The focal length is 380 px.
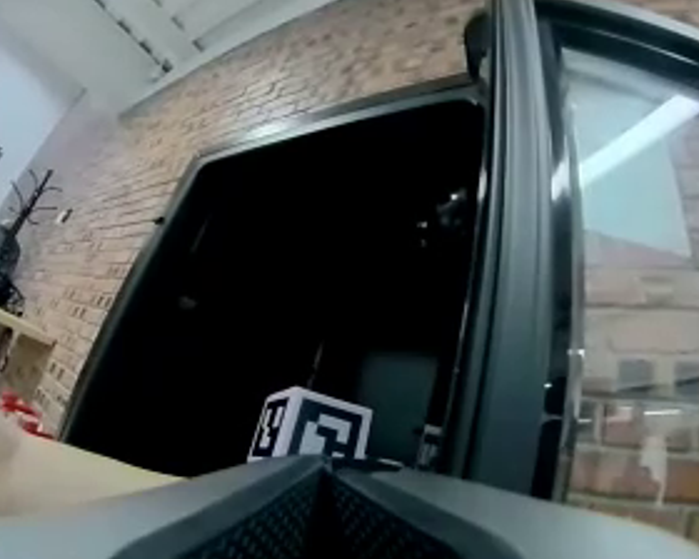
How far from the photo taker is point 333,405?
28.7 cm

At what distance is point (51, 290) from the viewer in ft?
4.78

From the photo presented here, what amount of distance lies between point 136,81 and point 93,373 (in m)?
2.86

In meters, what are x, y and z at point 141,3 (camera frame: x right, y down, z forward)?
(-1.336, -1.802, 1.885)

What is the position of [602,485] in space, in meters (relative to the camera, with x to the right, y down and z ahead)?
(0.086, 0.070, 0.106)

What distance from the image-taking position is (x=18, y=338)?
56.13 inches

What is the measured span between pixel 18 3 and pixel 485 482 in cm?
324.4

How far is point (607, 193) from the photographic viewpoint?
14.6cm

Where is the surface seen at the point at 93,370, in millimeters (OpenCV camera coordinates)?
(-243, 89, 309)

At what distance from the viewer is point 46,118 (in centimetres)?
319.7

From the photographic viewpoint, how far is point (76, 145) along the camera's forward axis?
260.0 cm

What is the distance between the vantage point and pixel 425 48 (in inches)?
37.32

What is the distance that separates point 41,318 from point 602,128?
1.96 meters

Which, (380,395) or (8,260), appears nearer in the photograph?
(380,395)

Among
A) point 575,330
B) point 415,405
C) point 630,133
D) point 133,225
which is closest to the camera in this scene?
point 575,330

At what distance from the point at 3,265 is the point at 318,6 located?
7.668ft

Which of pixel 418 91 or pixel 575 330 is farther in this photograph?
pixel 418 91

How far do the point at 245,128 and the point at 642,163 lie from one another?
49.34 inches

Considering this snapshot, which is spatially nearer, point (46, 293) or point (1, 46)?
point (46, 293)

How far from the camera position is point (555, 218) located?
0.370ft

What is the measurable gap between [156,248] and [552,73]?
0.37 m

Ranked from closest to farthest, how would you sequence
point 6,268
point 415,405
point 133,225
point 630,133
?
point 630,133
point 415,405
point 133,225
point 6,268

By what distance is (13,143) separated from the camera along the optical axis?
3068 mm
